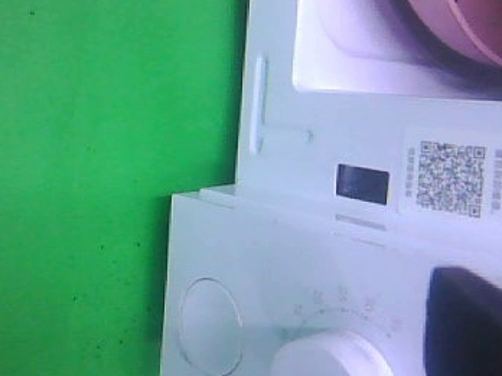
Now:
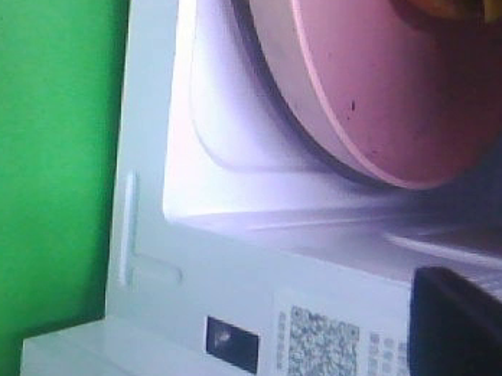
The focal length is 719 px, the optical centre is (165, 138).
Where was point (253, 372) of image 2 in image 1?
[383, 203]
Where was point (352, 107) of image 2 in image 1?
[456, 2]
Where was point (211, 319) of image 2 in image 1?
[341, 166]
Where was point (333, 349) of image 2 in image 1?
[461, 170]
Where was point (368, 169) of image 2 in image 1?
[477, 45]
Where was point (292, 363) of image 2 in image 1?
[421, 189]
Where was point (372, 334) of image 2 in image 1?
[498, 151]
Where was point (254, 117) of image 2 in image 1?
[368, 8]
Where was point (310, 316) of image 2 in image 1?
[439, 146]
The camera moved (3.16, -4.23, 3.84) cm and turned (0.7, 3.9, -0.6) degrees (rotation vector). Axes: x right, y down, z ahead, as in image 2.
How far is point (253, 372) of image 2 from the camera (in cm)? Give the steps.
In image 1: (383, 203)
Lens distortion: small
Corrected for the turn = (383, 203) rotated by (-0.7, -3.9, 0.6) degrees = (330, 213)
Disparity in y = 213 - 372 = -159 px
Pixels from centre = 213 - 138 = 75 px
Depth = (focal length × move down - pixels from centre × move ahead) / disparity = (719 × (-4.23) - 75 × 3.84) / (-159) = (-3041.37 - 288) / (-159) = -3329.37 / (-159) = 20.9 cm
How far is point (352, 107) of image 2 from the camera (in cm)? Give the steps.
In image 1: (456, 2)
Lens distortion: small
Corrected for the turn = (456, 2) rotated by (-0.7, -3.9, 0.6) degrees = (401, 17)
Disparity in y = 17 - 107 = -90 px
Pixels from centre = 17 - 138 = -121 px
Depth = (focal length × move down - pixels from centre × move ahead) / disparity = (719 × (-4.23) - (-121) × 3.84) / (-90) = (-3041.37 - (-464.64)) / (-90) = -2576.73 / (-90) = 28.6 cm
